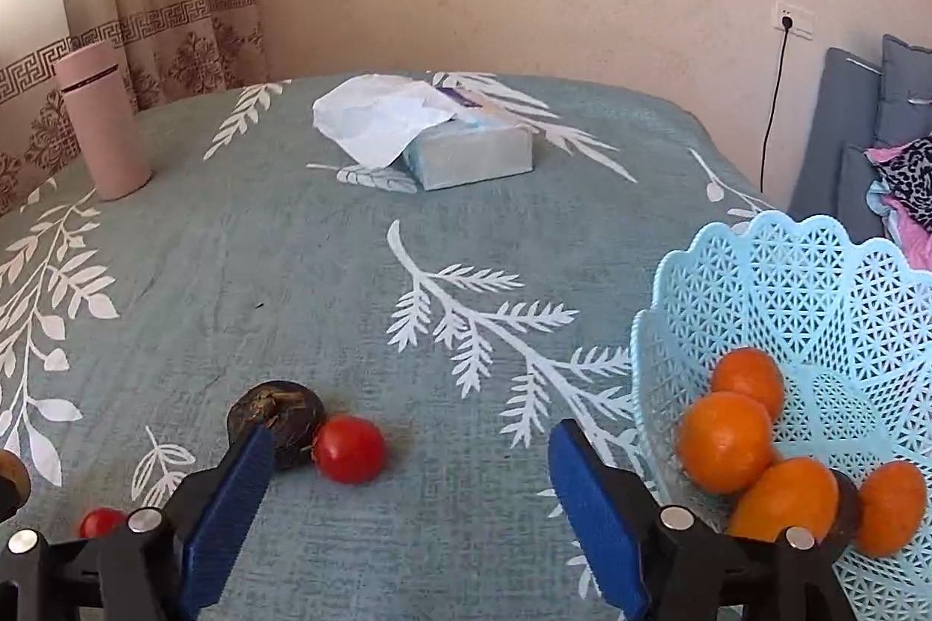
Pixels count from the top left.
(1) Which horizontal direction in the frame leads the dark round fruit at (285, 407) to the tissue box at (485, 144)?
Solution: right
(2) Is the small red fruit at (347, 448) narrow enough to fit between fingers that open to 4 cm?
Solution: yes
(3) From what you can see on screen, is the small red fruit at (347, 448) up or down from the tissue box at (485, 144)?
Solution: down
(4) Image-space vertical direction needed to move the tissue box at (485, 144) onto the dark round fruit at (285, 407): up or down?
Solution: down
